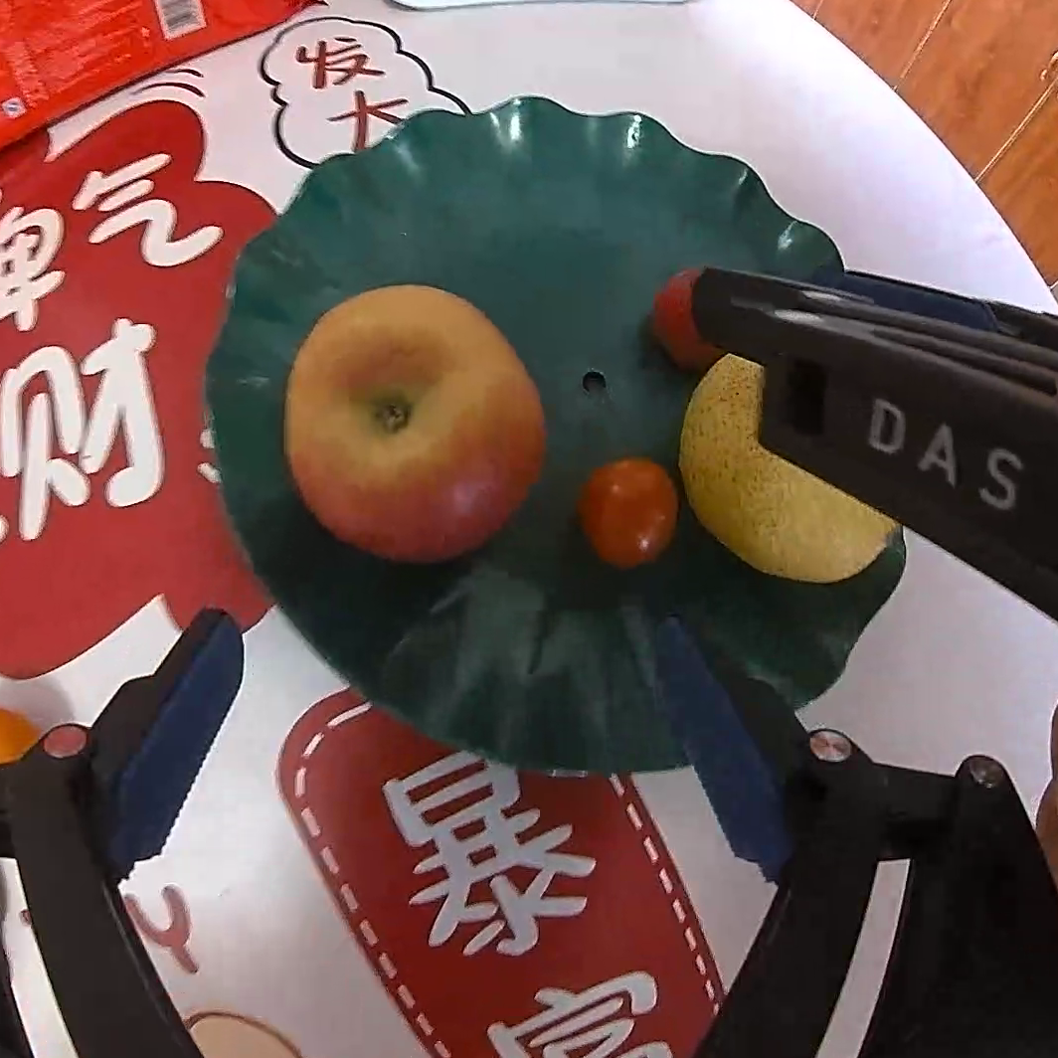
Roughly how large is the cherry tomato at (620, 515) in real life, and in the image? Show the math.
Real size ≈ 2.8 cm
Endpoints: (582, 528), (677, 496)
Size in the image = sqrt((677 - 582)^2 + (528 - 496)^2) = 100 px
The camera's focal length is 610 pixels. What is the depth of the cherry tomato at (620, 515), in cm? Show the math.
Distance from the camera = focal length * real size / size in the image = 610 * 2.8 / 100 = 17.1 cm
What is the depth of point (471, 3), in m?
0.288
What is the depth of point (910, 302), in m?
0.111
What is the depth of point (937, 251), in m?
0.248
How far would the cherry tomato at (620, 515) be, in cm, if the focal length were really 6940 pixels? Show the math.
Distance from the camera = focal length * real size / size in the image = 6940 * 2.8 / 100 = 194.3 cm
